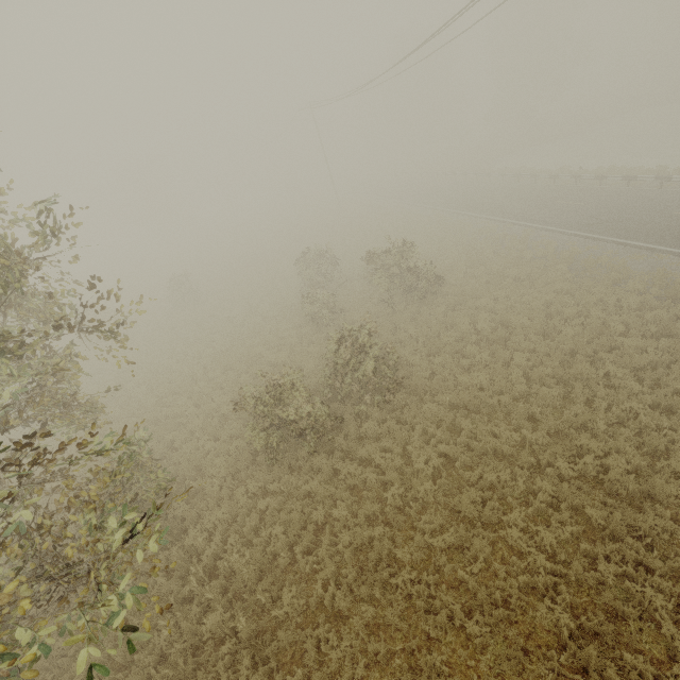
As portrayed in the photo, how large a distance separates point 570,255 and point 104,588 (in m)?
21.1

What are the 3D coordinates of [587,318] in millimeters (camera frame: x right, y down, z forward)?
(9320, -822, 12828)

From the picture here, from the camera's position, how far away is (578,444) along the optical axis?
880 centimetres

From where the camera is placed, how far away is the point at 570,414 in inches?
382

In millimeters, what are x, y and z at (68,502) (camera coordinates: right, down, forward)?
(-3765, 2247, 4715)

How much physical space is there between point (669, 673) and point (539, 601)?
1915 millimetres

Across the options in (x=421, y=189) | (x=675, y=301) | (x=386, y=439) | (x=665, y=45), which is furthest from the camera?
(x=665, y=45)

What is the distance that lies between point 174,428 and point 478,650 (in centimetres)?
1278

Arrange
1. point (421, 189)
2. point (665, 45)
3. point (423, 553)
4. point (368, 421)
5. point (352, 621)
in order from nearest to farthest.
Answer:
1. point (352, 621)
2. point (423, 553)
3. point (368, 421)
4. point (421, 189)
5. point (665, 45)

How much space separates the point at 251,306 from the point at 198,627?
62.8 ft

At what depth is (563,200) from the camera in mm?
23766

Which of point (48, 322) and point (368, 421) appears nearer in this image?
point (48, 322)

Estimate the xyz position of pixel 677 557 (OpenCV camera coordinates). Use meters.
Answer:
(6.50, 4.18, 6.55)

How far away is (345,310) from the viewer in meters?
20.0

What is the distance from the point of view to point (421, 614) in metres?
7.14

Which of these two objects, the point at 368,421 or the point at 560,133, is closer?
the point at 368,421

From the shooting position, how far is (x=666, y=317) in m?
11.4

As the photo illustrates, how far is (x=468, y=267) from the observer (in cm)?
1945

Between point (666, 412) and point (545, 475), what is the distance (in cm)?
401

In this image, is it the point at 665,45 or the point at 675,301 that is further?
the point at 665,45
